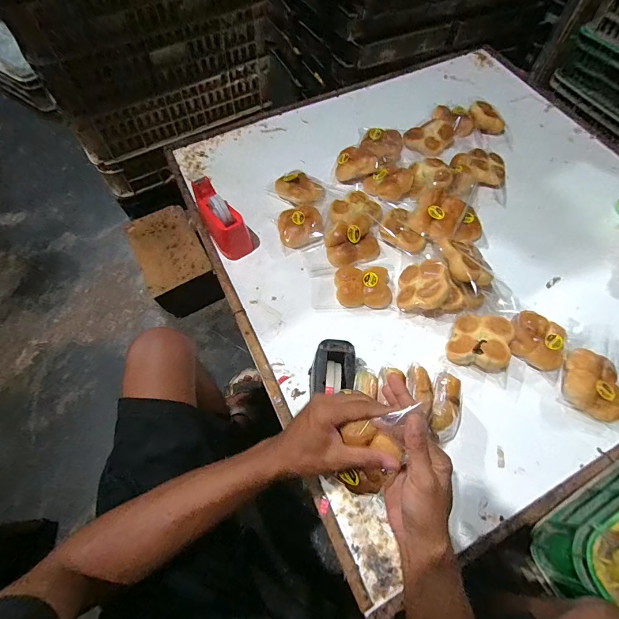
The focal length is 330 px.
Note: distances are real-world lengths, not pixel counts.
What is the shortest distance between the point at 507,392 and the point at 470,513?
0.232 meters

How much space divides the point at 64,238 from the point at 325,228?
93.0 centimetres

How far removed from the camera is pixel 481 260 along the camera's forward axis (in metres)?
0.696

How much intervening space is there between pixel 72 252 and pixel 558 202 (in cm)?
148.9

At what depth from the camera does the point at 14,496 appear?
2.642ft

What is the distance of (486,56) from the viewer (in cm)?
116.3

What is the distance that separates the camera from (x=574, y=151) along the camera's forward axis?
38.34 inches

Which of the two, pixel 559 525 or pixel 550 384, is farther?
pixel 550 384

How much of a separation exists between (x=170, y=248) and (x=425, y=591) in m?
0.916

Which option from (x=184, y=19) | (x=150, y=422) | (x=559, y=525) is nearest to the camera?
(x=150, y=422)

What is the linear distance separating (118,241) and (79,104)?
0.419 meters

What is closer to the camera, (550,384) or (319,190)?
(550,384)

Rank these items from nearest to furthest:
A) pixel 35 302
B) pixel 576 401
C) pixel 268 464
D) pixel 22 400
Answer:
pixel 268 464, pixel 576 401, pixel 22 400, pixel 35 302

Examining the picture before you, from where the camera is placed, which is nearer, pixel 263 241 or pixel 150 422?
pixel 150 422

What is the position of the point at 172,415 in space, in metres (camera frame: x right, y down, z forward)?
(-0.179, 0.138, 0.434)

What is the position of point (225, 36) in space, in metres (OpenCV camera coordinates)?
(-0.218, -0.705, 0.857)

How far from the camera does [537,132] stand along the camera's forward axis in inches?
39.56

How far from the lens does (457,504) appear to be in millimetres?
561

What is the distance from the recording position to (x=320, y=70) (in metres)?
1.270

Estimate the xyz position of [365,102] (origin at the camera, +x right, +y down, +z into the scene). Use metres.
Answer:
(0.182, -0.672, 1.078)

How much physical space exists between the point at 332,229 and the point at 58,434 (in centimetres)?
88.5

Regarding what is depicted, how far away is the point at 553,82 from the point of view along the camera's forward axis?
1.178 meters

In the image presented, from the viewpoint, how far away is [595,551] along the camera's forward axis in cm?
43.8
